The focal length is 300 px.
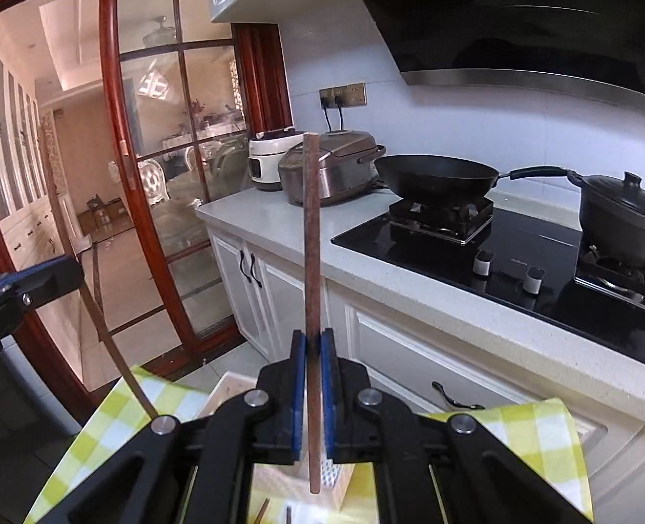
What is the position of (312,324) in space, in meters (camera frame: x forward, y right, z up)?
(0.116, -0.004, -0.024)

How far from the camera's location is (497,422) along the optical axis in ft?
1.084

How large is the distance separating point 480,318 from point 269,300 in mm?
736

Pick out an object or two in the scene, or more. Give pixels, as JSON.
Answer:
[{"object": "basket", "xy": [227, 389]}]

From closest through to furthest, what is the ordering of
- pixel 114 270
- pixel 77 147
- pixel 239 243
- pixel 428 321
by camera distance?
pixel 428 321 → pixel 239 243 → pixel 114 270 → pixel 77 147

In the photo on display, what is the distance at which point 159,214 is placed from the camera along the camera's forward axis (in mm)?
1229

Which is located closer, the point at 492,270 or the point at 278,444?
the point at 278,444

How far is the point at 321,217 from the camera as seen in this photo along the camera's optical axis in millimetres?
868

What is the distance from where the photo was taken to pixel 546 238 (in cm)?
58.0

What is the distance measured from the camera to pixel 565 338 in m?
0.324

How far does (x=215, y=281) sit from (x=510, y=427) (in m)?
1.497

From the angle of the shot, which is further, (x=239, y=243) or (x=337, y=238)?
(x=239, y=243)

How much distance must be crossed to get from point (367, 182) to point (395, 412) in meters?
0.964

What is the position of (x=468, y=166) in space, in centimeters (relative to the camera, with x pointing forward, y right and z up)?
(70.7, 38.9, 25.3)

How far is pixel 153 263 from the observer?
48.35 inches

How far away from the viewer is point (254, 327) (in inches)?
49.80

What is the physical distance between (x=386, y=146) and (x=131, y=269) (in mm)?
2854

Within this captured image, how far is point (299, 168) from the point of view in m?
0.889
